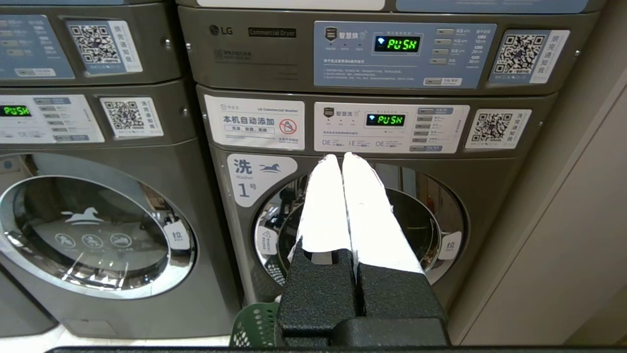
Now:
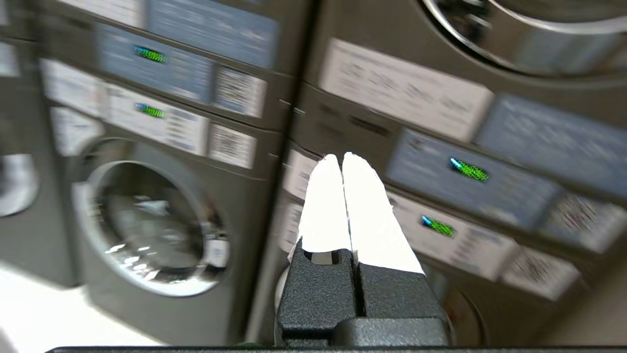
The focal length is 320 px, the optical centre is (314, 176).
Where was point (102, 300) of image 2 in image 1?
[88, 329]
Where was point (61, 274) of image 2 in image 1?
[31, 322]
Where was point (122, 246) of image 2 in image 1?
[71, 269]
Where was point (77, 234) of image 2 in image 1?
[20, 278]
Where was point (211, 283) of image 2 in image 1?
[188, 266]
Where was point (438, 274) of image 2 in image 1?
[404, 169]
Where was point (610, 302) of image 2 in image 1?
[567, 131]
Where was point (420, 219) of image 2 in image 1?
[368, 120]
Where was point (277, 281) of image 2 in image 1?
[250, 239]
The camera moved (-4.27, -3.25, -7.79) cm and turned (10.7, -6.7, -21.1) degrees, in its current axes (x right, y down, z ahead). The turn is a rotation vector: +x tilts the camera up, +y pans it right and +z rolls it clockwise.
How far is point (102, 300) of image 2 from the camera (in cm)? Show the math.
Same point in image 1: (88, 329)
Lens distortion: small
Corrected for the turn = (88, 329) rotated by (-10.7, 6.7, 21.1) degrees = (75, 302)
Disparity in x = 75 − 102 = -27 px
Pixels from centre = 75 − 314 = -239 px
Depth = (focal length × move right − pixels from centre × move ahead) / disparity = (320 × (-4.27) − (-239) × (-7.79)) / (-27) = (-1366.4 − 1861.81) / (-27) = -3228.21 / (-27) = 119.6 cm
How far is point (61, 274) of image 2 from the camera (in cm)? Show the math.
Same point in image 1: (31, 322)
Lens distortion: small
Corrected for the turn = (31, 322) rotated by (-10.7, 6.7, 21.1) degrees = (33, 273)
Disparity in x = 33 − 61 = -28 px
Pixels from centre = 33 − 314 = -281 px
Depth = (focal length × move right − pixels from centre × move ahead) / disparity = (320 × (-4.27) − (-281) × (-7.79)) / (-28) = (-1366.4 − 2188.99) / (-28) = -3555.39 / (-28) = 127.0 cm
